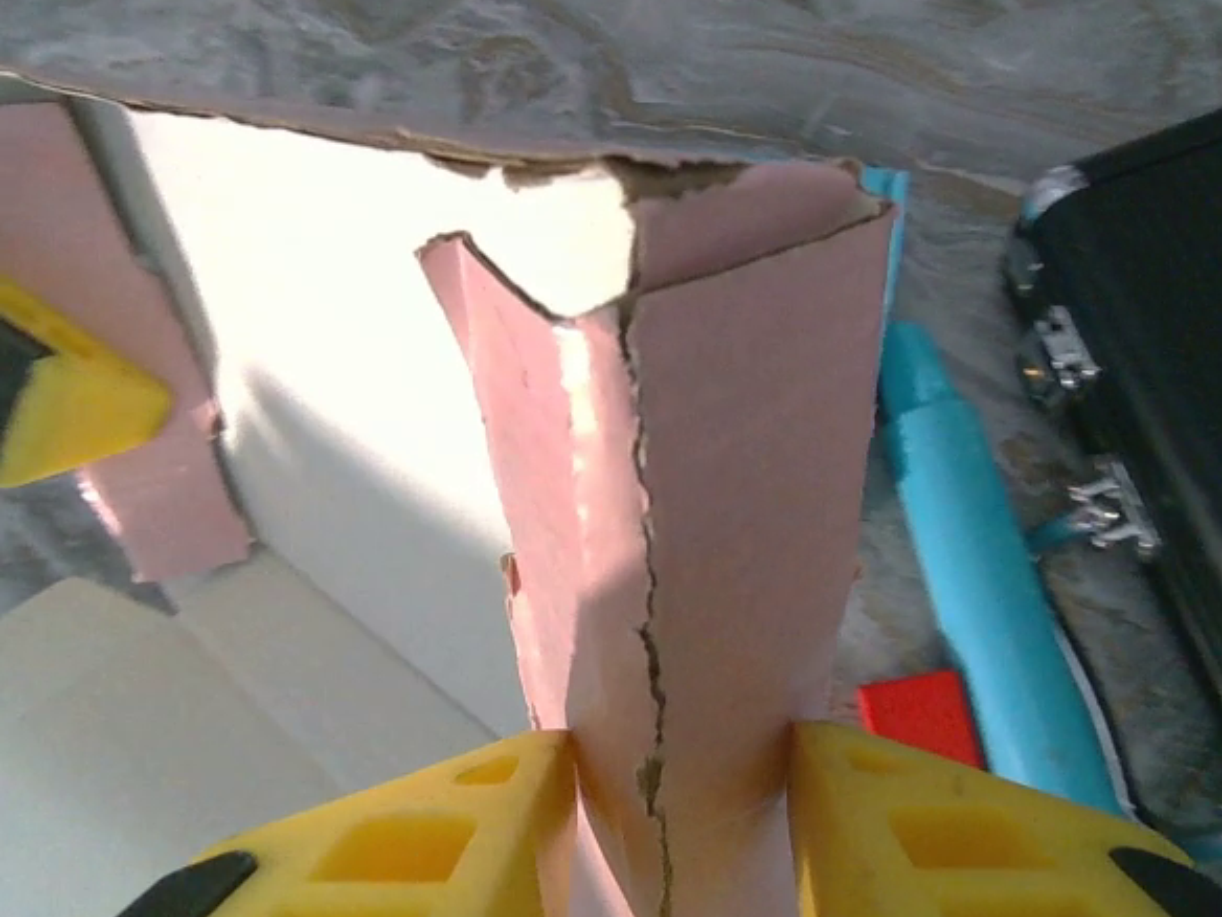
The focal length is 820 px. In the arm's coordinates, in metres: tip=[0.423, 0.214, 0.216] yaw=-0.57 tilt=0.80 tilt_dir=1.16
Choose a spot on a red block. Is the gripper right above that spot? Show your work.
Red block: at (923, 710)
Going straight down, the gripper lands at: (681, 764)
Error right in the image ≈ 0.046 m
Error up in the image ≈ 0.010 m
Image right, in the arm's axes = (cos(yaw), sin(yaw)) = (cos(-0.57), sin(-0.57)) = (0.842, -0.540)
Image up, in the arm's axes = (-sin(yaw), cos(yaw)) = (0.540, 0.842)
Move = error right × image right + error up × image up = 0.046 × (0.842, -0.540) + 0.010 × (0.540, 0.842) = (0.044, -0.016) m
Target = tip + move = (0.423, 0.214) + (0.044, -0.016) = (0.467, 0.198) m
Distance to move = √(0.044² + (-0.016)²) = 0.047 m
Lined up (within 0.02 m)? 0.047 ≥ 0.02, so no
